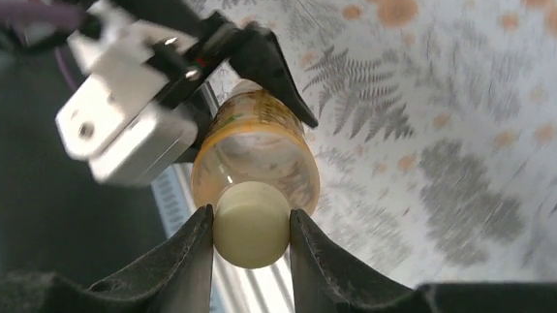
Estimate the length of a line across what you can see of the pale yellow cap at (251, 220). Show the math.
Real span ≈ 3.2 cm
Edges: (251, 181), (251, 268)
Span in the image = 268 − 181 = 87 px
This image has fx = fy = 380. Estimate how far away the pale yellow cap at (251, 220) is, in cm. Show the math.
Distance from the camera = focal length × real span ÷ span in the image = 380 × 3.2 ÷ 87 = 14.0 cm
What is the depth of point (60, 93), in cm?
65.4
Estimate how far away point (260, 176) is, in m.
0.170
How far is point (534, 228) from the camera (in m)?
0.355
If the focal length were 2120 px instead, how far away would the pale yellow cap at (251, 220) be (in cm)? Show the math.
Distance from the camera = focal length × real span ÷ span in the image = 2120 × 3.2 ÷ 87 = 78.0 cm
